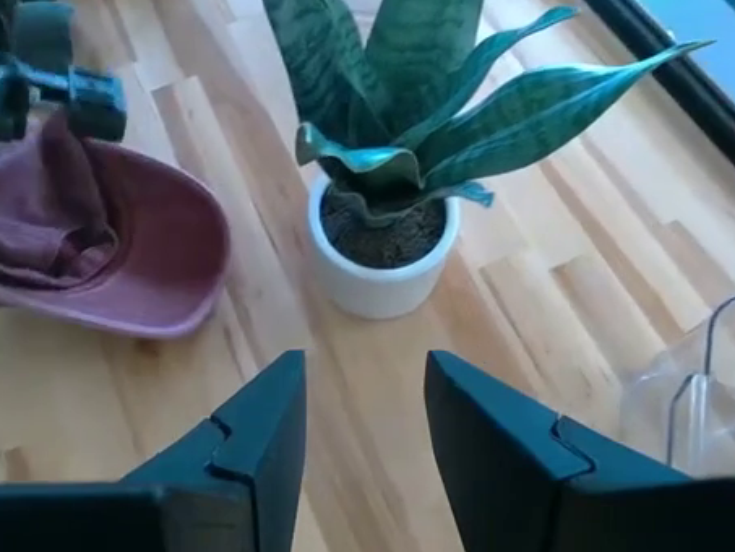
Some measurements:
What depth would a depth sensor at the camera report for the spot at pixel column 523, row 150?

about 24.5 centimetres

The spot at pixel column 618, row 354 vs the spot at pixel column 612, row 168, which is nearer the lens?

the spot at pixel column 618, row 354

I want the one farther from the camera, the spot at pixel column 208, row 47 or the spot at pixel column 135, row 461.

the spot at pixel column 208, row 47

From the camera, how far is the spot at pixel column 20, row 353?

about 35.9 centimetres

